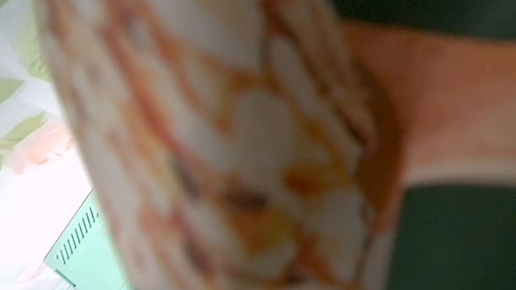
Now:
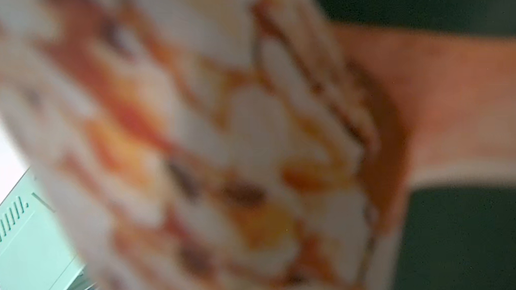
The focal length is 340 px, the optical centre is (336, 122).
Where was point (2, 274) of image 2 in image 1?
[78, 277]
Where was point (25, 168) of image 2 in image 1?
[94, 182]
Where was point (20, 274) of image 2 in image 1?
[94, 277]
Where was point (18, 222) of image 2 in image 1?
[90, 230]
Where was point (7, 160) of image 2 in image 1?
[81, 176]
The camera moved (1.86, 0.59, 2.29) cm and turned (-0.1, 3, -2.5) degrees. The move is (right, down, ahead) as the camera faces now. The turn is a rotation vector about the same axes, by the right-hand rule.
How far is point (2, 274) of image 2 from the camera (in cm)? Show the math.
Same point in image 1: (78, 277)
Lens distortion: small, but non-square pixels can throw off triangulation
Estimated depth: about 31.5 cm
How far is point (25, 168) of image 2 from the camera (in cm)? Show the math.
Same point in image 1: (94, 182)
Lens distortion: small
Without the rotation = (94, 182) rotated by (0.1, -3, 2.5) degrees = (64, 172)
Shift in x = 64 - 25 = 39 px
Pixels from centre = 64 - 336 = -272 px
Depth = (focal length * move right - pixels from centre * move ahead) / shift = (340 * 1.86 - (-272) * 2.29) / 39 = (632.4 - (-622.88)) / 39 = 1255.28 / 39 = 32.2 cm
